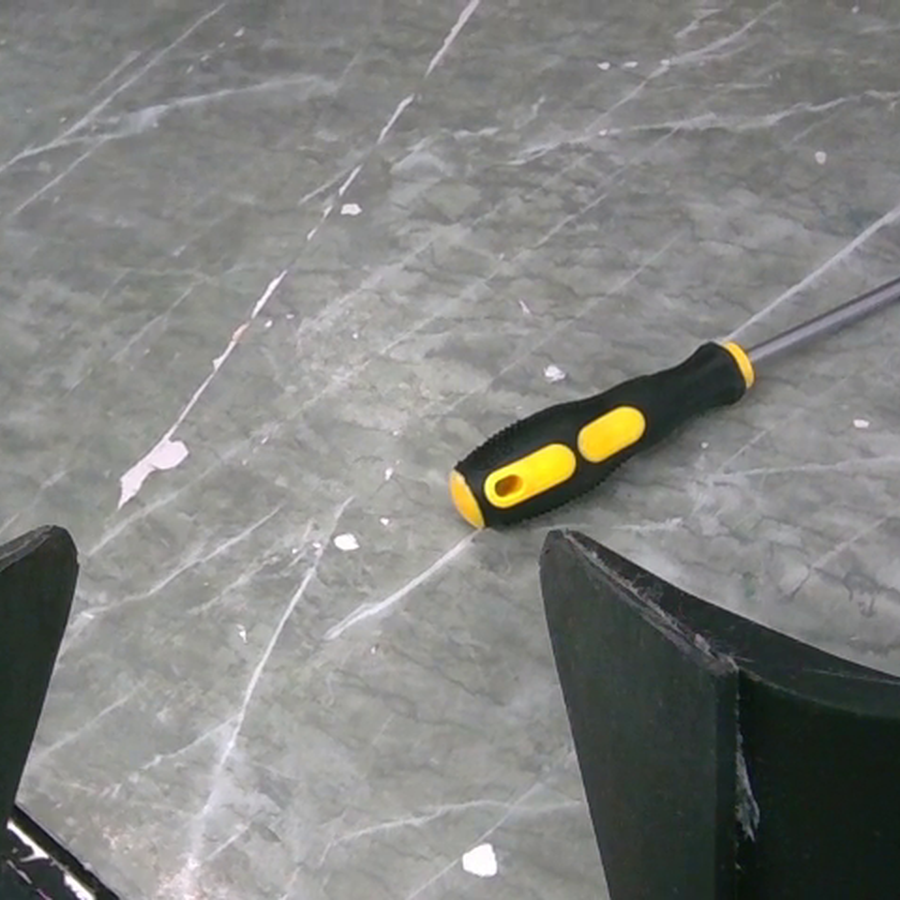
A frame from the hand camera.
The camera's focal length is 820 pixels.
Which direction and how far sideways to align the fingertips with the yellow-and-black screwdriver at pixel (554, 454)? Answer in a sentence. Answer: For the fingers to line up with the yellow-and-black screwdriver at pixel (554, 454), the hand should shift 71 mm right.
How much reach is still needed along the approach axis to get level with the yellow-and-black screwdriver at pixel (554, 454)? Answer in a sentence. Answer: For the fingertips to be even with the yellow-and-black screwdriver at pixel (554, 454), the arm must advance 76 mm.
